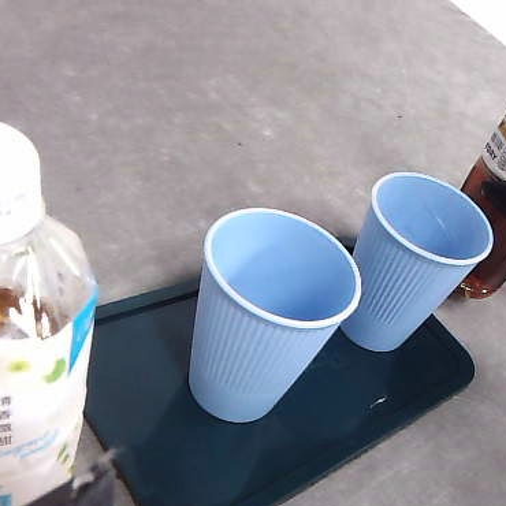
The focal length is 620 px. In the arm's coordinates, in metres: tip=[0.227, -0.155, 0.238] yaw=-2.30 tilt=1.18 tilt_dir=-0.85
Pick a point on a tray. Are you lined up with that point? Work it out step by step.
Tray: pixel (200, 475)
Going straight down, the gripper lands: below the image
Gap right in the image ≈ -0.015 m
Gap up in the image ≈ 0.123 m
Image right, in the arm's axes = (cos(yaw), sin(yaw)) = (cos(-2.30), sin(-2.30)) = (-0.666, -0.746)
Image up, in the arm's axes = (-sin(yaw), cos(yaw)) = (0.746, -0.666)
Move = gap right × image right + gap up × image up = -0.015 × (-0.666, -0.746) + 0.123 × (0.746, -0.666) = (0.102, -0.071) m
Target = tip + move = (0.227, -0.155) + (0.102, -0.071) = (0.329, -0.226) m
Length of the move = √(0.102² + (-0.071)²) = 0.124 m
Lined up (within 0.02 m)? 0.124 ≥ 0.02, so no
